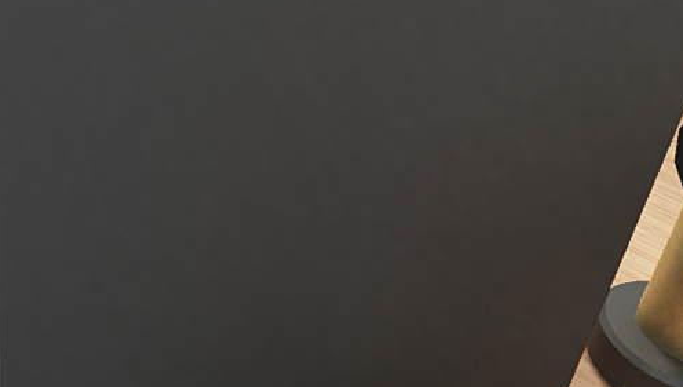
In the comparison between pixel (47,72) and pixel (533,234), the closer to the camera is pixel (47,72).
The estimated depth of pixel (499,86) from the camera is 0.35 m.
Between pixel (475,313) and pixel (222,276), the greater distance from the camera belongs to pixel (475,313).
The picture puts pixel (11,150) at a depth of 0.25 m.
Pixel (88,8) sits 0.24 m from the camera.
